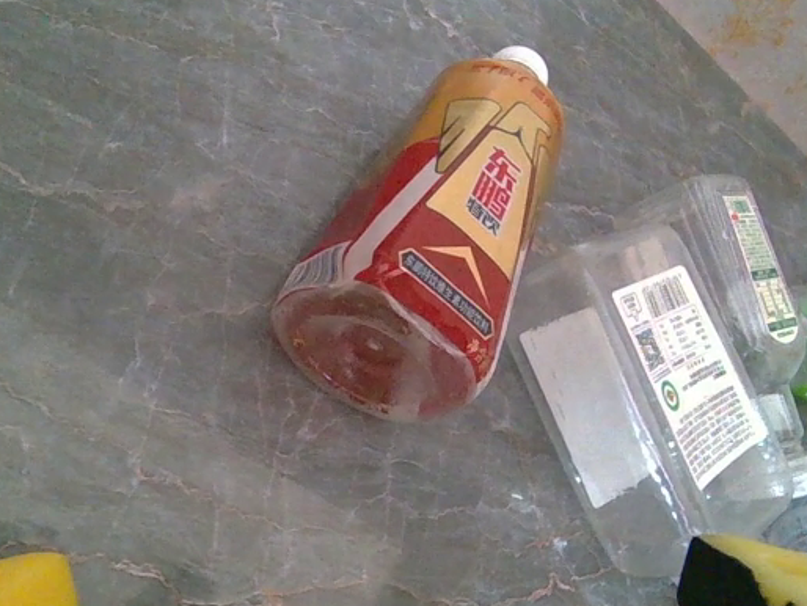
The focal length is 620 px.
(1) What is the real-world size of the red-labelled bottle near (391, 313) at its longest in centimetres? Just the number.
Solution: 14.7
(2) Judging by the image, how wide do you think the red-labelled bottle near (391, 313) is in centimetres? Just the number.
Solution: 6.4
